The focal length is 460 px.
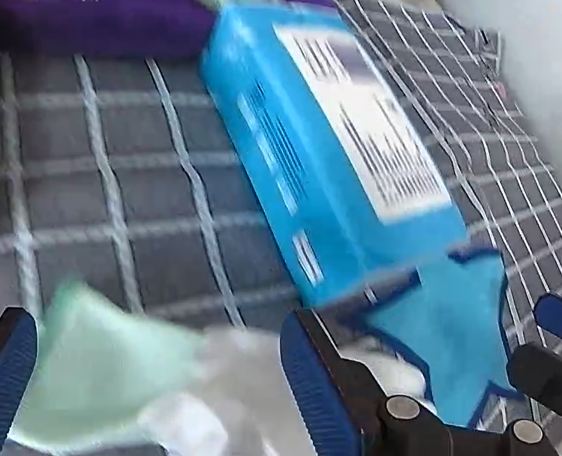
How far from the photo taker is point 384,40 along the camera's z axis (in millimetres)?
415

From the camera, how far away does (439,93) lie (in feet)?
1.368

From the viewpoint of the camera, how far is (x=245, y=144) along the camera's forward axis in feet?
0.793

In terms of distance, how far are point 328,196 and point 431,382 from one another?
13.4 centimetres

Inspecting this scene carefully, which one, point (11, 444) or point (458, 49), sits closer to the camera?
point (11, 444)

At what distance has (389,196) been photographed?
0.207 m

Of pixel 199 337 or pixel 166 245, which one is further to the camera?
pixel 166 245

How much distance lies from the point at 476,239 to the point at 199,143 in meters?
0.205

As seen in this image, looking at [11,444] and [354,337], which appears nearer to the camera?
[11,444]

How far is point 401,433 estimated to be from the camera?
0.244 feet

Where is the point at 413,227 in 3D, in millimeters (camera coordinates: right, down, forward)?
(62, 0, 209)

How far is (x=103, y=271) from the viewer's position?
7.26 inches

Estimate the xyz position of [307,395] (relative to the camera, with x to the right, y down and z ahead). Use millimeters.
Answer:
(7, 37, 98)

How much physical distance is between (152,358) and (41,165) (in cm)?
10.4

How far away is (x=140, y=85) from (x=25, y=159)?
0.269 feet

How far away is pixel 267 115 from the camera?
0.719ft

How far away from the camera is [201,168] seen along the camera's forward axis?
0.771 ft

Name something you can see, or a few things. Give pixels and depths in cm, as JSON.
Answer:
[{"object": "blue box", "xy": [332, 136], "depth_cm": 20.7}, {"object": "white glove", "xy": [211, 436], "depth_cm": 14.3}, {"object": "checked bedspread", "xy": [91, 166], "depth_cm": 20.4}, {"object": "purple towel", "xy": [106, 8], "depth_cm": 21.0}]
